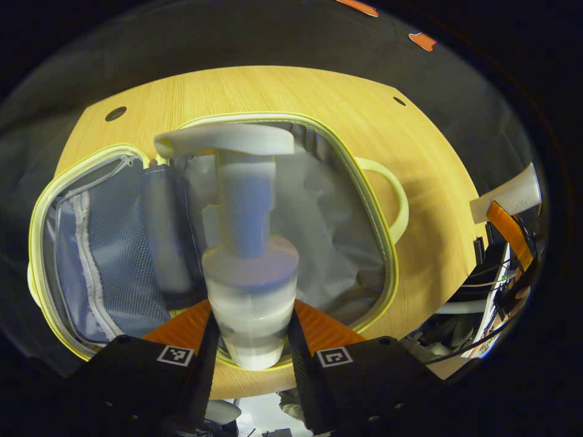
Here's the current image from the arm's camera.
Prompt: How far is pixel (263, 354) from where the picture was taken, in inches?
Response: 4.0 inches

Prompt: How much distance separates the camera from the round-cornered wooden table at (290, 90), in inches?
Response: 12.7 inches

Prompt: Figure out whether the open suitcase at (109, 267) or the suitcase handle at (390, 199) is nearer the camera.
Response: the open suitcase

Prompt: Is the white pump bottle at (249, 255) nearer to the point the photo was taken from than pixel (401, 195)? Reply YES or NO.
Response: YES

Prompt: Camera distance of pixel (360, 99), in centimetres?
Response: 33.9 centimetres

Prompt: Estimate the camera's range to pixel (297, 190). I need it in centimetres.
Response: 23.3 centimetres

